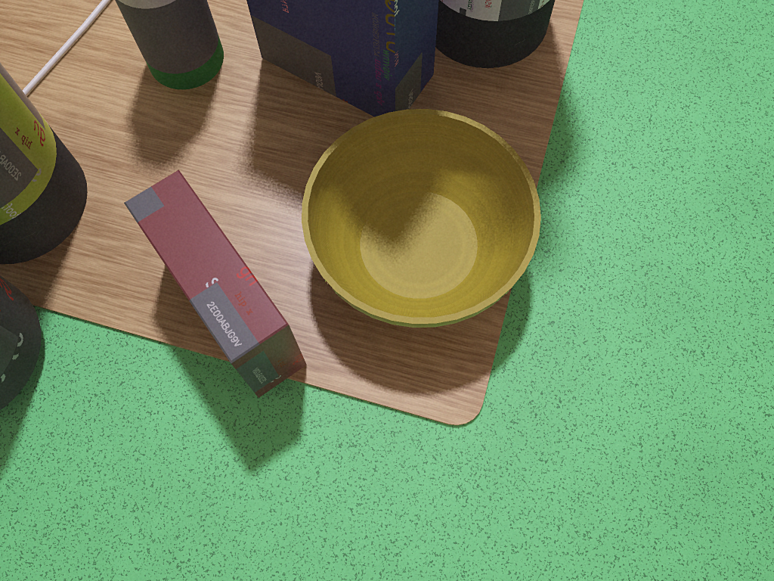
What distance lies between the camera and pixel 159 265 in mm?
395

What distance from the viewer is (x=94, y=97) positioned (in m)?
0.433

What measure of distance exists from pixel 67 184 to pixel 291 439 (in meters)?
0.176

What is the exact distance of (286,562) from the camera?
34.4cm

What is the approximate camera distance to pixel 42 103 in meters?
0.432

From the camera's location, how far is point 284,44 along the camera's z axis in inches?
16.23

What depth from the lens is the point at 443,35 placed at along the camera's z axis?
1.400 feet

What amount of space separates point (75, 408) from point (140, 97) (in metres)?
0.182

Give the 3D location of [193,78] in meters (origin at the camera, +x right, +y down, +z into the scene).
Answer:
(-0.111, -0.121, 0.427)

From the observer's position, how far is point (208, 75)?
432mm

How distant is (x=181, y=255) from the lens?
1.065ft

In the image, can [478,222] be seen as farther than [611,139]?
No

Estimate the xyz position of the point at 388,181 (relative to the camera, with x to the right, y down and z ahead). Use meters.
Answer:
(0.001, -0.058, 0.400)

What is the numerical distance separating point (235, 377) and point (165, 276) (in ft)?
0.221

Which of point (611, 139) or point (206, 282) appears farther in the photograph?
point (611, 139)

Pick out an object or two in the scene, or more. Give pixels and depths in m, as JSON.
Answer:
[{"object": "bowl", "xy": [421, 217], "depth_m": 0.398}]

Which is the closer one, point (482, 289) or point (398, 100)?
point (482, 289)

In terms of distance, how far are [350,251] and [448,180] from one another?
2.60 inches
